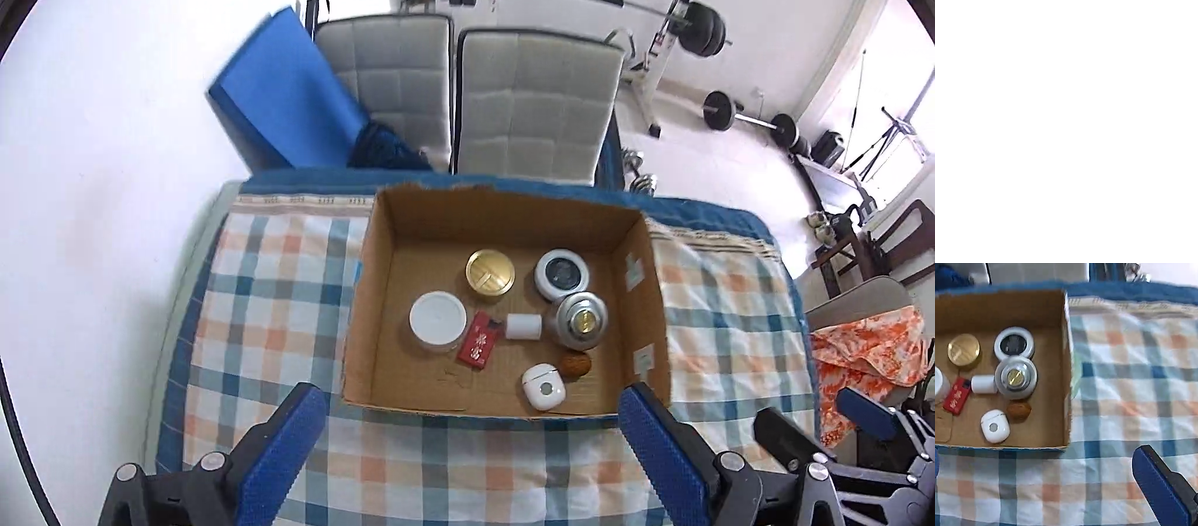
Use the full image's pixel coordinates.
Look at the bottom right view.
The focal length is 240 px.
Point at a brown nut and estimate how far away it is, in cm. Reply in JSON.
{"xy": [1018, 410], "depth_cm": 39.0}
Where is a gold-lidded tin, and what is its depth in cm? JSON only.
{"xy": [963, 350], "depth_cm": 44.4}
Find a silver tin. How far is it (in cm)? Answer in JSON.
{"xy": [1016, 378], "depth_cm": 37.7}
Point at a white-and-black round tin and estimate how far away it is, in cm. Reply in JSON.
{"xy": [1014, 347], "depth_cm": 43.6}
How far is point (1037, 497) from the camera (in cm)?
36.4
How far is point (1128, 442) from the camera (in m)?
0.387
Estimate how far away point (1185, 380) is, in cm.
41.1
